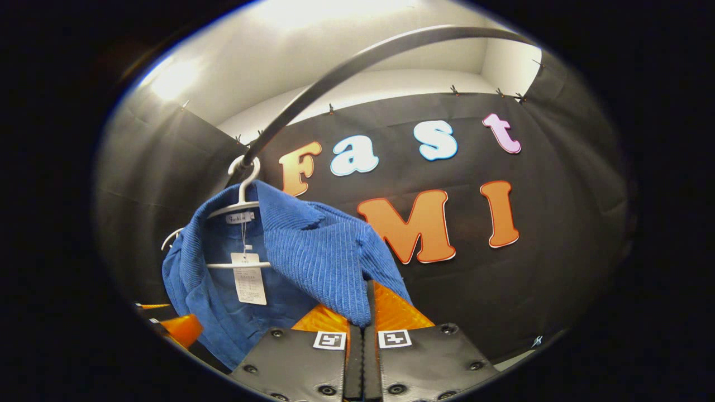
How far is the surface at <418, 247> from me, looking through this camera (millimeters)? about 752 mm
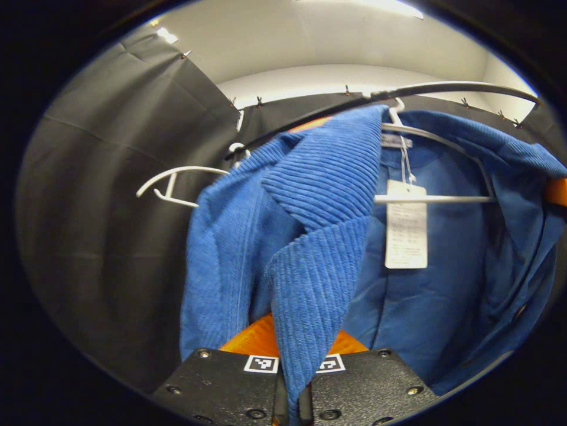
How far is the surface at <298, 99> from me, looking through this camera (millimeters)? about 911 mm
